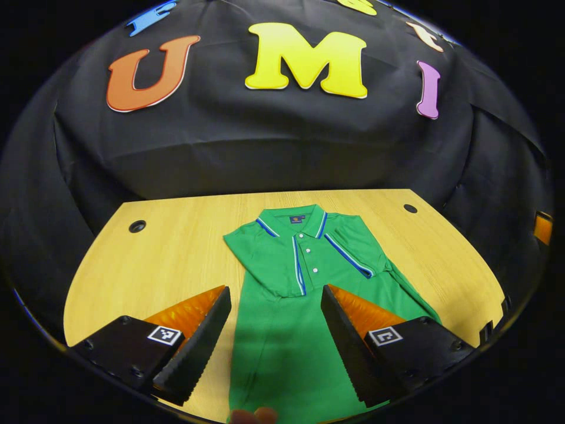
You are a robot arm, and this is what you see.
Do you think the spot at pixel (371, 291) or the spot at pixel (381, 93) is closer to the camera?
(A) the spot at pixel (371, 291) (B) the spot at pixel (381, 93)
A
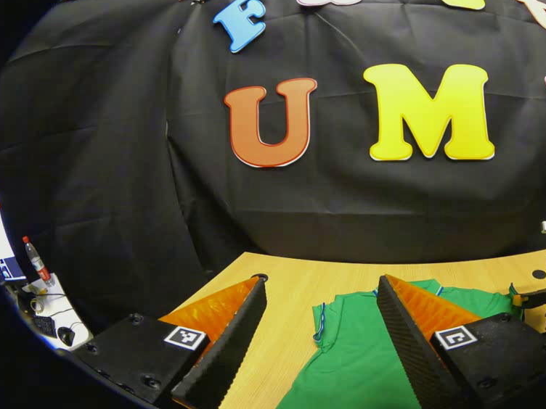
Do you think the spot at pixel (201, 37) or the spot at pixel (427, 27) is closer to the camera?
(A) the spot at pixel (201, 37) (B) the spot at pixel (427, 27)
B
